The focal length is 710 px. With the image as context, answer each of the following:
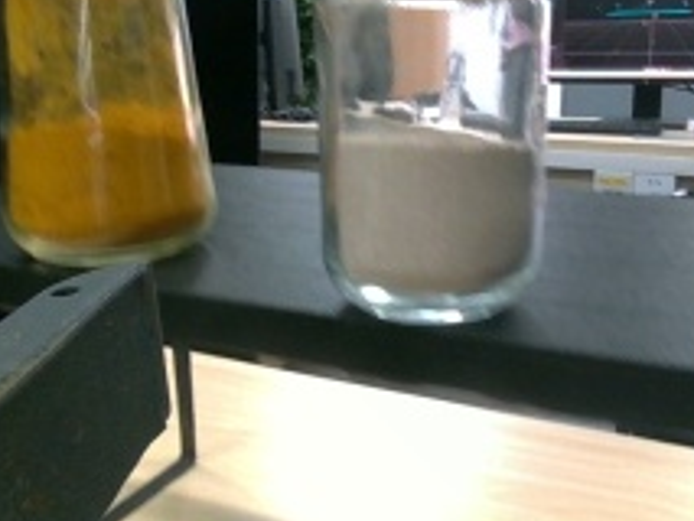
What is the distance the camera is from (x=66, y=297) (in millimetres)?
89

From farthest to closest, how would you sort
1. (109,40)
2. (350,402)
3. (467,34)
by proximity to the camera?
(350,402) → (109,40) → (467,34)

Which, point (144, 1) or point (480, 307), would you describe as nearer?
point (480, 307)

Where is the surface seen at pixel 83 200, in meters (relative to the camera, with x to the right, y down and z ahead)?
(-0.082, -0.019, 0.237)

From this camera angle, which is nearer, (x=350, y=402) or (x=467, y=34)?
(x=467, y=34)

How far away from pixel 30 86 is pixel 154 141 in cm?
4.0

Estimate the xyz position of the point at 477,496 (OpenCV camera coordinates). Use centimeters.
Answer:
(8.8, 15.8, 47.3)

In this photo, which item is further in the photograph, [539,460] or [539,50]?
[539,460]

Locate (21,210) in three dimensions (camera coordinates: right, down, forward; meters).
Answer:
(-0.105, -0.017, 0.247)

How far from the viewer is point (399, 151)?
0.167 m

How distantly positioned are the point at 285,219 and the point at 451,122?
0.145 m

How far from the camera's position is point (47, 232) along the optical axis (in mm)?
241

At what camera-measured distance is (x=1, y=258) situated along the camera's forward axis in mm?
256

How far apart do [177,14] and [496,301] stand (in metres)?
0.155

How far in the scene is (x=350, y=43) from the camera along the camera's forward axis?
0.168 metres

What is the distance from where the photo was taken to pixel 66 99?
9.21 inches

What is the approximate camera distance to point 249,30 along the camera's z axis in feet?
5.029

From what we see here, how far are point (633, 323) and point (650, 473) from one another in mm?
367

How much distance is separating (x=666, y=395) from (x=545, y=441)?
1.327 feet

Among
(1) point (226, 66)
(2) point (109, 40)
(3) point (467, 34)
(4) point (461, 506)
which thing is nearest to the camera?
(3) point (467, 34)

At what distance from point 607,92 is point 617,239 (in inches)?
75.98

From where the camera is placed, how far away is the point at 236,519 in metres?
0.468

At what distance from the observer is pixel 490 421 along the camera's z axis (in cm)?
56.2
